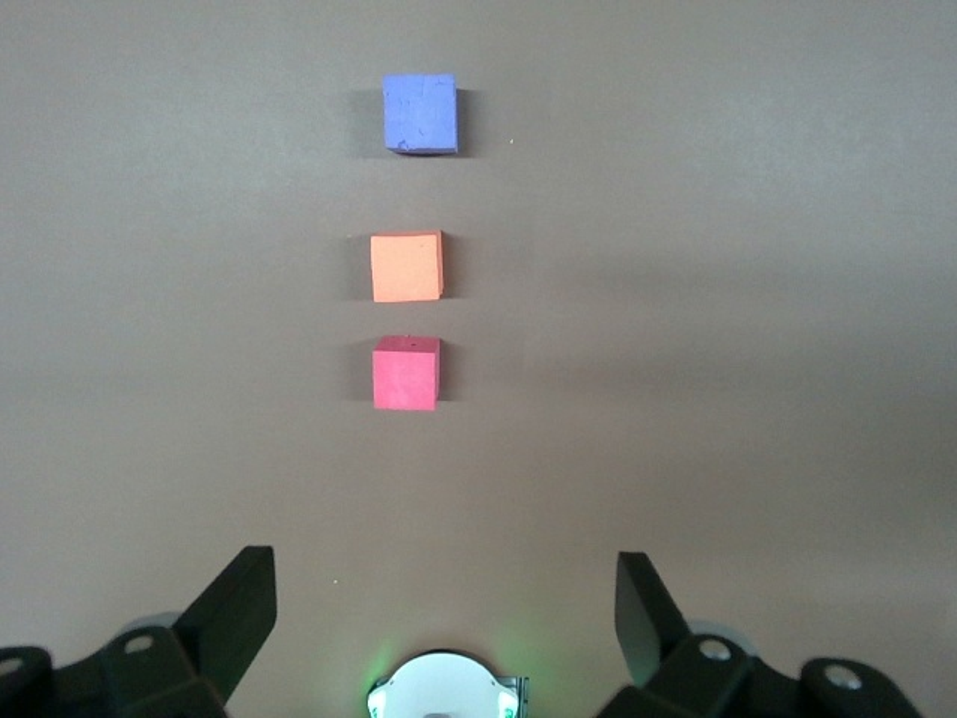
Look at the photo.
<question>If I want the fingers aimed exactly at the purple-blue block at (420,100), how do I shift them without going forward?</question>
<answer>Left by 43 millimetres; up by 257 millimetres.</answer>
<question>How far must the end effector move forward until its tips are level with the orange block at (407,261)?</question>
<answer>371 millimetres.</answer>
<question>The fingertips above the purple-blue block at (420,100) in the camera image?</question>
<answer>Nope.</answer>
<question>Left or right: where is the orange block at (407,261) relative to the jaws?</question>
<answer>Left.</answer>
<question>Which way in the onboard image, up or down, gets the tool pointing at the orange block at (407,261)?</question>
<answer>Up.</answer>
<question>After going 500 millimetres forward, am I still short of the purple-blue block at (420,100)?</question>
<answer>Nope.</answer>
